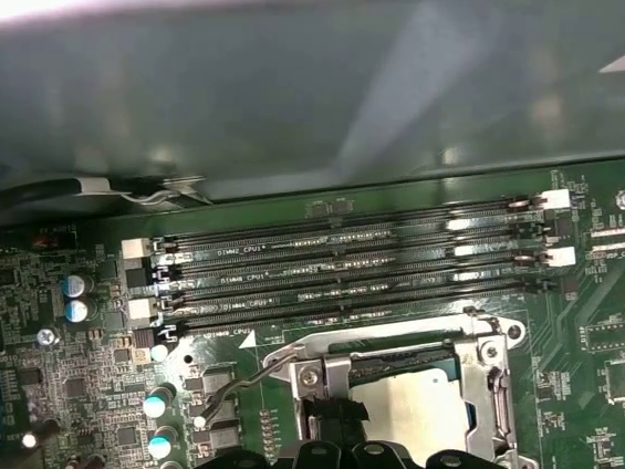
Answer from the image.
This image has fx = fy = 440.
Operator: quick q: point (x=548, y=288) under 8 centimetres from the cam? (yes/no)
Robot: No
Operator: Please report the distance between the lens and point (x=537, y=243). In cm, please.
Robot: About 16.4 centimetres
Operator: how far away is point (x=386, y=374) from point (x=537, y=243)
In cm, please.
Robot: About 7.5 centimetres
